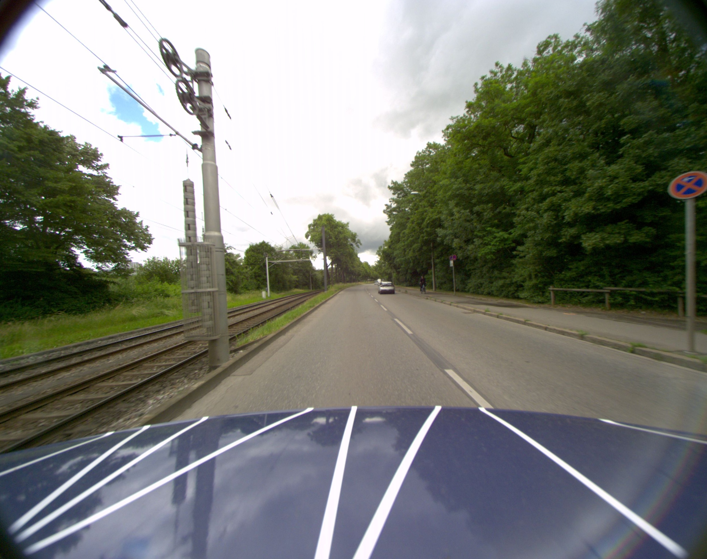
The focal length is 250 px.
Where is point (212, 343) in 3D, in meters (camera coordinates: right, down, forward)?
(-2.99, 1.28, 5.22)

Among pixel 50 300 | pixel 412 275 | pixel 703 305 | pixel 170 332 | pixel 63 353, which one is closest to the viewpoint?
pixel 703 305

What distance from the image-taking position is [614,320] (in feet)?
28.2

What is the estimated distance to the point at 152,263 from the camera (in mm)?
32966

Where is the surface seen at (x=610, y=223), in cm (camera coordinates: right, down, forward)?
(987, -225, 958)

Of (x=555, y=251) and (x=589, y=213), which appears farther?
(x=555, y=251)

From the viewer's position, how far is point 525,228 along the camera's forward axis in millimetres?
11338

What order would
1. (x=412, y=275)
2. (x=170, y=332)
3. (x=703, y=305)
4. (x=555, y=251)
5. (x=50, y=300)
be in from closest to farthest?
(x=703, y=305)
(x=555, y=251)
(x=170, y=332)
(x=50, y=300)
(x=412, y=275)

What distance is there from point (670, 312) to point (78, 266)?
29912mm

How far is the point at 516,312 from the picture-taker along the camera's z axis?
36.9ft

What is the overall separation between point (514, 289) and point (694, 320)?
18.8ft

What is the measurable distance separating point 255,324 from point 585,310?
15318 mm

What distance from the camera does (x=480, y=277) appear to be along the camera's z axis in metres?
16.8

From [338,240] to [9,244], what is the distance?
3608 centimetres

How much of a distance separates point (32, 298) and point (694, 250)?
108 feet

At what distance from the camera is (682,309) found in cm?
821

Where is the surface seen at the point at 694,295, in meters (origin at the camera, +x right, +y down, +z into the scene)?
(10.79, 0.41, 7.88)

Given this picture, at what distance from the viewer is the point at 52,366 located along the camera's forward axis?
784 centimetres

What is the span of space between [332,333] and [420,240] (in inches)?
702

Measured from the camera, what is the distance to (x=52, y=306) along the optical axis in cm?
1658

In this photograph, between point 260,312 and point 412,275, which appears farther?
point 412,275

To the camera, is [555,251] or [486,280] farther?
[486,280]

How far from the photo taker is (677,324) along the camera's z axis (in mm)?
8001
